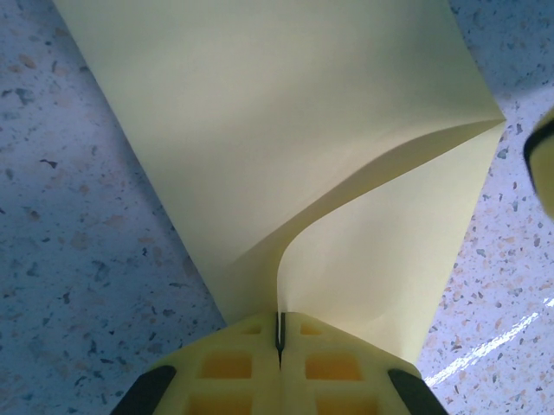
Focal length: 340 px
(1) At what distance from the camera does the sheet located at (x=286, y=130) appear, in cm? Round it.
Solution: 9 centimeters
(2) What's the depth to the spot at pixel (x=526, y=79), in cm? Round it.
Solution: 11 centimeters
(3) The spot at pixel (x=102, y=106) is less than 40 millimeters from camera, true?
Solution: No
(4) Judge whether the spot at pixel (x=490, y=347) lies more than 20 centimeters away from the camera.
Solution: No
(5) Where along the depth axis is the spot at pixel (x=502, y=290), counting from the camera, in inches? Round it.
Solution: 4 inches
